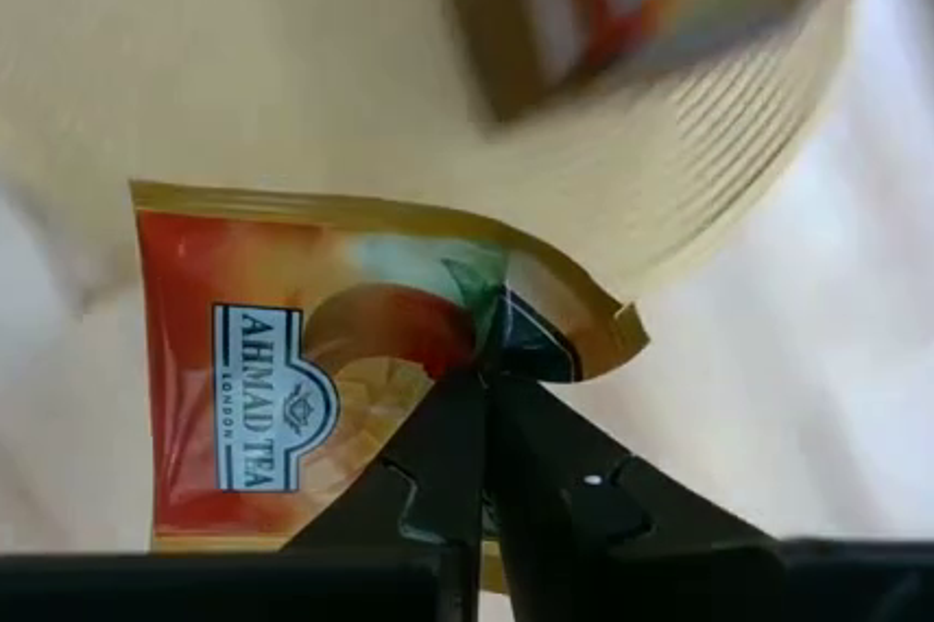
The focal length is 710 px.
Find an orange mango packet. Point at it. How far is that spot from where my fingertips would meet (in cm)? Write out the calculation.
Where the fingertips would meet: at (497, 405), depth: about 10.9 cm
Orange mango packet: at (328, 297), depth: about 10.5 cm
Forward = object depth - fingertip depth = 10.5 - 10.9 = -0.4 cm
Right of the fingertips: about -2.5 cm
Down from the fingertips: about -1.6 cm
Total distance = sqrt(forward^2 + right^2 + down^2) = sqrt((-0.4)^2 + (-2.5)^2 + (-1.6)^2) = 3.0 cm
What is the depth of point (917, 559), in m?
0.04
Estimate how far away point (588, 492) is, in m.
0.07
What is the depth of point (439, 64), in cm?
22.2
